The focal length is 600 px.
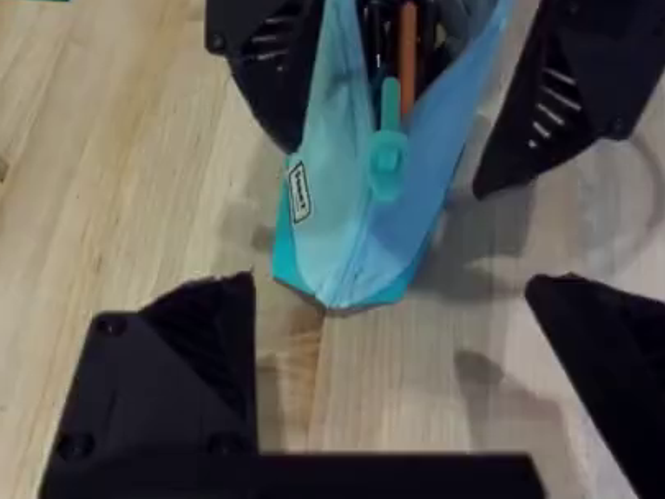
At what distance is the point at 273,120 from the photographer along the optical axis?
0.868 feet

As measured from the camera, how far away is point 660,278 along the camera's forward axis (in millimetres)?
353

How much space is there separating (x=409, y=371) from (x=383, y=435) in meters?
0.037

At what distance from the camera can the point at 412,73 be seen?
0.354 metres

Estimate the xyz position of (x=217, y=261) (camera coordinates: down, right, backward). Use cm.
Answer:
(0.8, -7.1, -36.3)

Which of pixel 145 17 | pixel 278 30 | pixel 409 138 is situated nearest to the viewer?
pixel 278 30

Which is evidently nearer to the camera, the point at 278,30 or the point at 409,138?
the point at 278,30

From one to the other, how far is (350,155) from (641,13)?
12.7 centimetres

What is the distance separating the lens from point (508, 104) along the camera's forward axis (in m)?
0.244

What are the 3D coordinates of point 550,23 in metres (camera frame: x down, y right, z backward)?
(-0.078, 0.074, -0.217)

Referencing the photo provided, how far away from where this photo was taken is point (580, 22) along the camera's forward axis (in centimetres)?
21.1

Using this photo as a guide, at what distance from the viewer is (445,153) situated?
336 millimetres

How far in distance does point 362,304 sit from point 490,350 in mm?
73

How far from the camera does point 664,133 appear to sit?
15.31 inches

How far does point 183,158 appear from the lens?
39.3 centimetres

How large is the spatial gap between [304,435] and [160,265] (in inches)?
5.32

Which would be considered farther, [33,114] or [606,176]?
[33,114]
